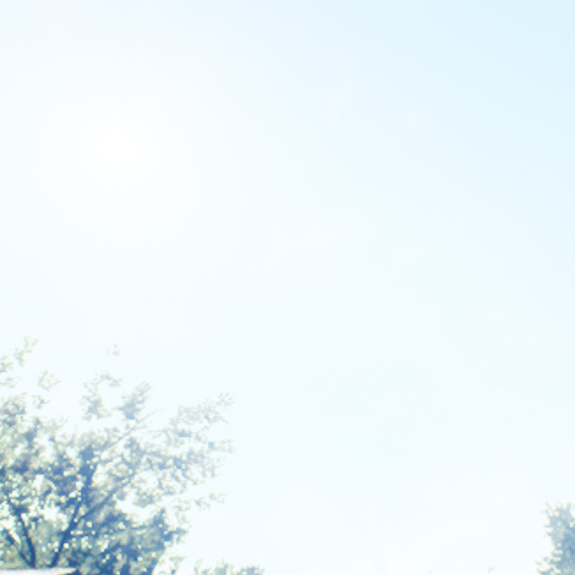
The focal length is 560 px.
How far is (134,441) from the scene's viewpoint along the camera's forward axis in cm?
3834

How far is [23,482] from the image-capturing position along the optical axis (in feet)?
148

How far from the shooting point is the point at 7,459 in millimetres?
39194

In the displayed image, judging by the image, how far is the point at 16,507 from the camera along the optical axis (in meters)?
41.1

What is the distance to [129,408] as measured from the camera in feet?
126
